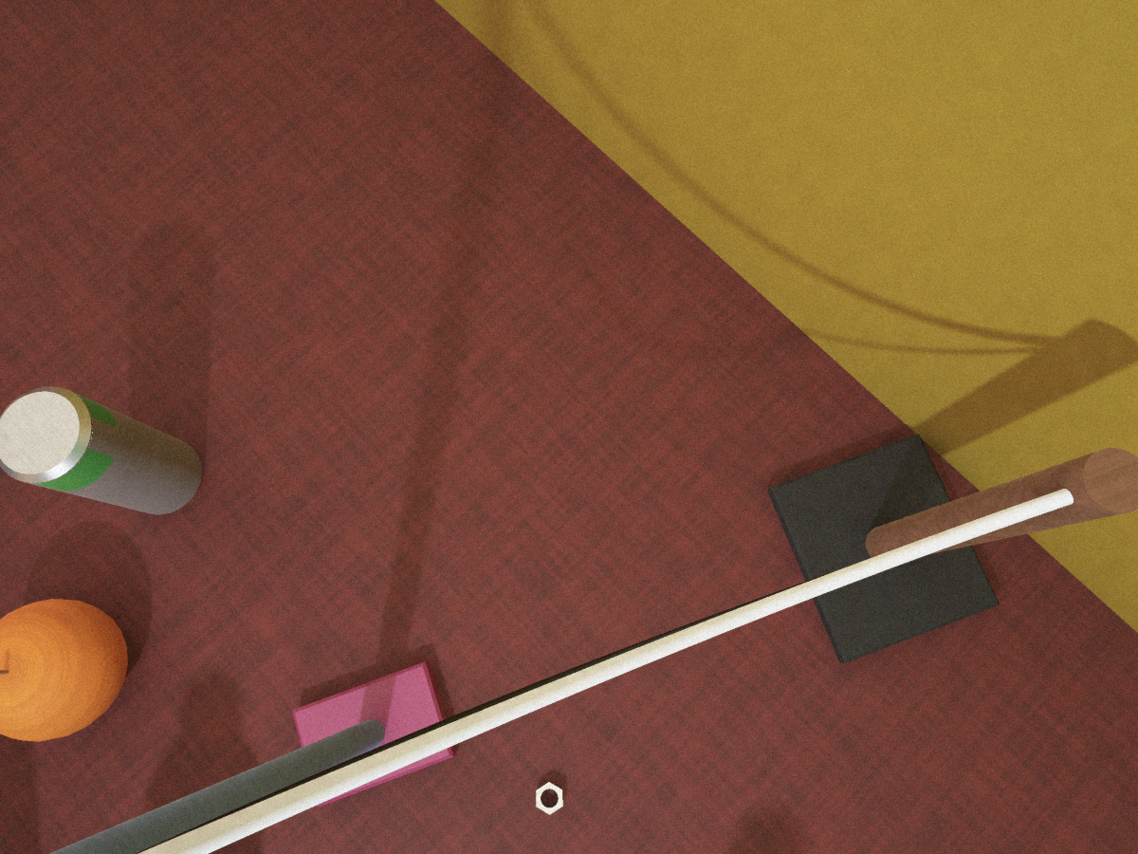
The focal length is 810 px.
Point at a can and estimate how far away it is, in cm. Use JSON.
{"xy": [96, 453], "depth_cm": 43.8}
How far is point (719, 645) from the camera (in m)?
0.521
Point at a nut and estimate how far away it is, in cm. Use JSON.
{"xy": [542, 805], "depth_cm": 49.4}
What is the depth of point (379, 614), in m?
0.532
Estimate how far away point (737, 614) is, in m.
0.294
